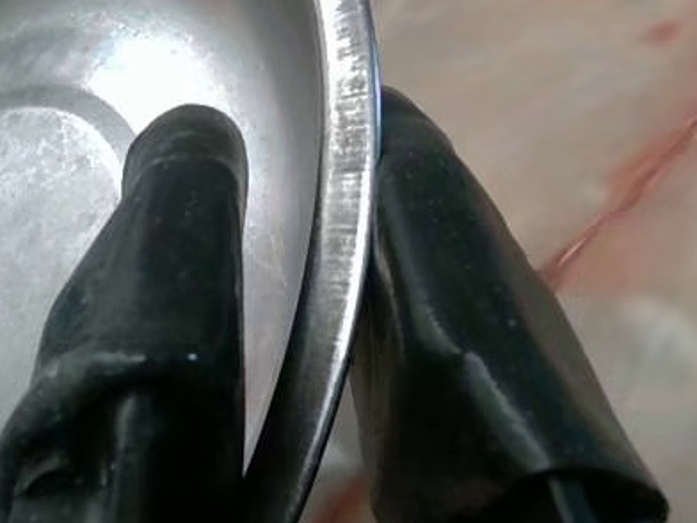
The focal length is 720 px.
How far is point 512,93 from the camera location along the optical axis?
0.856ft

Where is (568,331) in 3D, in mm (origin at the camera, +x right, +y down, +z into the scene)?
(19, 6, 66)

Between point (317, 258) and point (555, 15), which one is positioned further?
point (555, 15)

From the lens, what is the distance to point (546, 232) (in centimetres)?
20.9

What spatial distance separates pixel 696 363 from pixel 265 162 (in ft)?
0.360

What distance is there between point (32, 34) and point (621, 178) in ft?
0.533

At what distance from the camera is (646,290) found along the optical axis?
184mm

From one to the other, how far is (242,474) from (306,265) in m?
0.020

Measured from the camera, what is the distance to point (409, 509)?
6.6cm

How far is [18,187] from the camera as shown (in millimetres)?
137

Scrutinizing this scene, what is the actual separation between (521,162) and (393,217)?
0.576ft

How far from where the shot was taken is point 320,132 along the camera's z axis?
0.075 metres

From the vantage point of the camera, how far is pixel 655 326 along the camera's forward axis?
0.578ft

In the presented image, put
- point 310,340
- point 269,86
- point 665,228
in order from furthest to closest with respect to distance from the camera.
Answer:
point 665,228, point 269,86, point 310,340

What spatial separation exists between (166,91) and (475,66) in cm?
18.1

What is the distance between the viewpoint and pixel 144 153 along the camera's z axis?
0.269 feet

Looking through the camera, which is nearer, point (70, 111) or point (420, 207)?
point (420, 207)

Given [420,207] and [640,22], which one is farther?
[640,22]

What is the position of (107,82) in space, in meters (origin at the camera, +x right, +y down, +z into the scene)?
(-0.048, -0.036, 0.138)

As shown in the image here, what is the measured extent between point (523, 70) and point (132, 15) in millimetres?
171

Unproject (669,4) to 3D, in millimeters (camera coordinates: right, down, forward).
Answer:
(113, -92, 265)

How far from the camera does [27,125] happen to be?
5.68 inches

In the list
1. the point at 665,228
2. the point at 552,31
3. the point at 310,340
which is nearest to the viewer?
the point at 310,340
